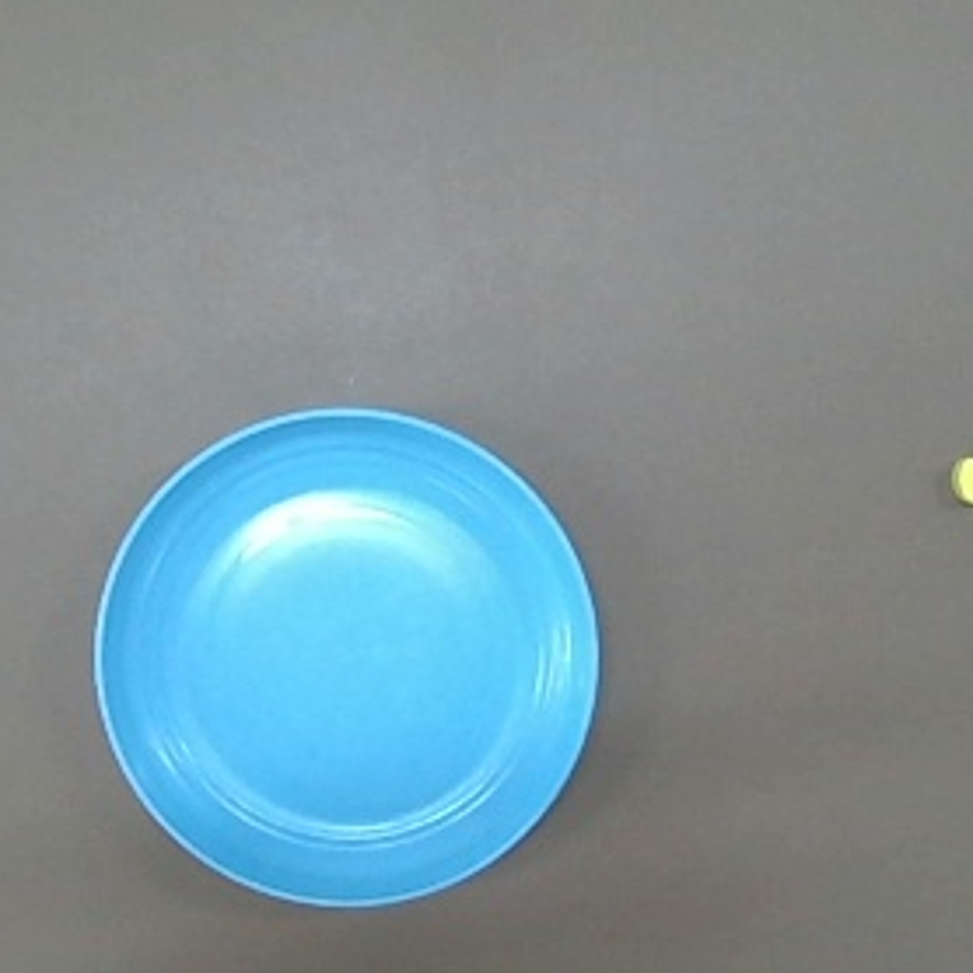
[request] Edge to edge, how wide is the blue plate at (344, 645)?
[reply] About 197mm.
